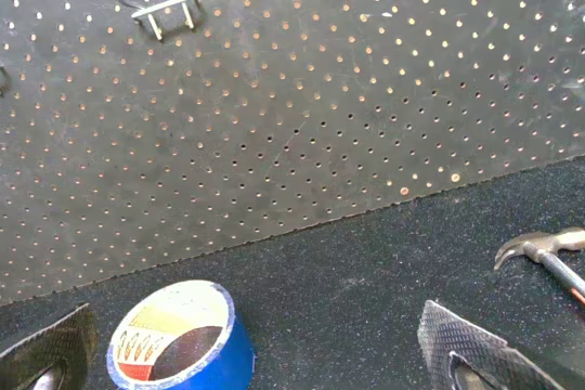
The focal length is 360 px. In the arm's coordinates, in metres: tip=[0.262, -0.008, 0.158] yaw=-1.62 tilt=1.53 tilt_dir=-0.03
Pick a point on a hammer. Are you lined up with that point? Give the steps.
Hammer: pixel (537, 245)
Going straight down, the gripper lands: below the picture
Error right in the picture ≈ 0.168 m
Error up in the picture ≈ 0.134 m
Picture right, in the arm's axes = (cos(yaw), sin(yaw)) = (cos(-1.62), sin(-1.62)) = (-0.049, -0.999)
Picture up, in the arm's axes = (-sin(yaw), cos(yaw)) = (0.999, -0.049)
Move = error right × picture right + error up × picture up = 0.168 × (-0.049, -0.999) + 0.134 × (0.999, -0.049) = (0.126, -0.174) m
Goal = tip + move = (0.262, -0.008) + (0.126, -0.174) = (0.388, -0.182) m
Distance to move = √(0.126² + (-0.174)²) = 0.215 m
Lined up (within 0.02 m)? 0.215 ≥ 0.02, so no
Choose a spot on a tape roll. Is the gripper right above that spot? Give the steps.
Tape roll: pixel (179, 347)
Going straight down, the gripper lands: below the picture
Error right in the picture ≈ -0.113 m
Error up in the picture ≈ 0.115 m
Picture right, in the arm's axes = (cos(yaw), sin(yaw)) = (cos(-1.62), sin(-1.62)) = (-0.049, -0.999)
Picture up, in the arm's axes = (-sin(yaw), cos(yaw)) = (0.999, -0.049)
Move = error right × picture right + error up × picture up = -0.113 × (-0.049, -0.999) + 0.115 × (0.999, -0.049) = (0.120, 0.107) m
Goal = tip + move = (0.262, -0.008) + (0.120, 0.107) = (0.382, 0.099) m
Distance to move = √(0.120² + 0.107²) = 0.161 m
Lined up (within 0.02 m)? 0.161 ≥ 0.02, so no
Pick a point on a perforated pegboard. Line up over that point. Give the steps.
Perforated pegboard: pixel (155, 152)
Going straight down, the gripper lands: below the picture
Error right in the picture ≈ -0.117 m
Error up in the picture ≈ 0.243 m
Picture right, in the arm's axes = (cos(yaw), sin(yaw)) = (cos(-1.62), sin(-1.62)) = (-0.049, -0.999)
Picture up, in the arm's axes = (-sin(yaw), cos(yaw)) = (0.999, -0.049)
Move = error right × picture right + error up × picture up = -0.117 × (-0.049, -0.999) + 0.243 × (0.999, -0.049) = (0.248, 0.105) m
Goal = tip + move = (0.262, -0.008) + (0.248, 0.105) = (0.510, 0.097) m
Distance to move = √(0.248² + 0.105²) = 0.269 m
Lined up already (within 0.02 m)? 0.269 ≥ 0.02, so no
